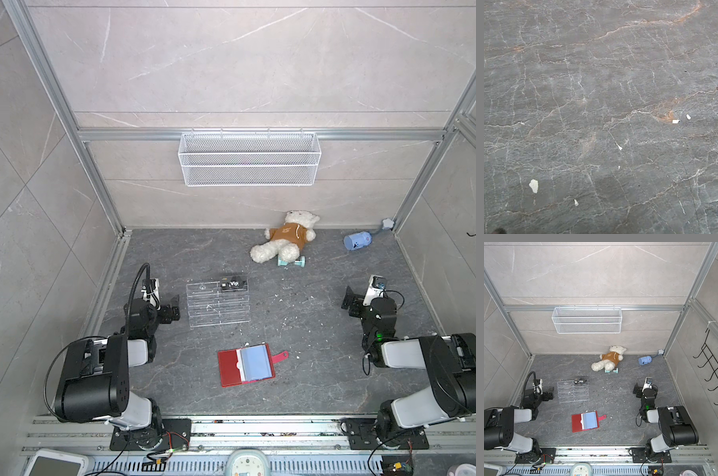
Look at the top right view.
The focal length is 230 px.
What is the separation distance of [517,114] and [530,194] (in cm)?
7.4

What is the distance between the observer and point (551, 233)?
15.6 cm

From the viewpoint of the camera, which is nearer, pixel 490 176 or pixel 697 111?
pixel 490 176

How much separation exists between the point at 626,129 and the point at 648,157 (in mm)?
32

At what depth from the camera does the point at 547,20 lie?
0.30 metres

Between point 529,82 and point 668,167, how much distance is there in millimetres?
155

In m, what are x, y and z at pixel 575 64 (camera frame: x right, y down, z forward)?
(-0.026, -0.054, 0.252)

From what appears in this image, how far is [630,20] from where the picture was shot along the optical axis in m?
0.30

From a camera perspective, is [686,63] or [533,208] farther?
[686,63]

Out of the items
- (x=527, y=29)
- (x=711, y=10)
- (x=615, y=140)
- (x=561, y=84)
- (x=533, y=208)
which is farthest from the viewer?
(x=711, y=10)

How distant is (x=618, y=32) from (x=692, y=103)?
0.425ft

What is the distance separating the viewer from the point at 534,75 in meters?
0.24

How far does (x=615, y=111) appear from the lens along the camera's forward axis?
0.21 m

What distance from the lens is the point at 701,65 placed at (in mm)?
250

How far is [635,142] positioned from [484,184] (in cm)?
11.9

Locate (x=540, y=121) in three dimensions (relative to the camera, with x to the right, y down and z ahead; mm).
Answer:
(-52, 3, 209)

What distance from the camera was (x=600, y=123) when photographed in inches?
8.12

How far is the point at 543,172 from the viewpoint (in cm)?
18.2

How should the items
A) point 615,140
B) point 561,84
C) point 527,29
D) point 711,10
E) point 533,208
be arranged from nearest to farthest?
point 533,208 < point 615,140 < point 561,84 < point 527,29 < point 711,10

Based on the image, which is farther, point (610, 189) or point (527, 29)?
point (527, 29)

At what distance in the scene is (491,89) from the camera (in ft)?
0.77

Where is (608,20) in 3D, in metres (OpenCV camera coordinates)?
(0.012, -0.120, 0.302)

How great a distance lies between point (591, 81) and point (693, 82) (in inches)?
4.22
